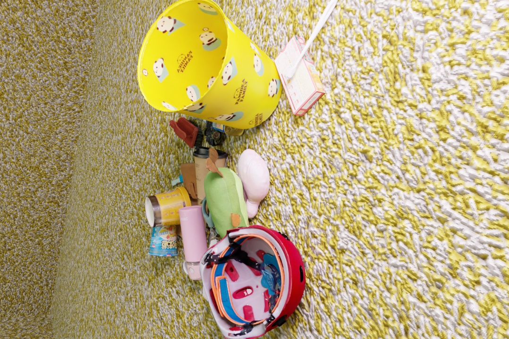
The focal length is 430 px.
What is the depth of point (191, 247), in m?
1.161
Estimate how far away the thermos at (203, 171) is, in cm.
116.1
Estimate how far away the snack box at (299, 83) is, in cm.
90.6
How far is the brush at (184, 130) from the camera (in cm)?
133.5
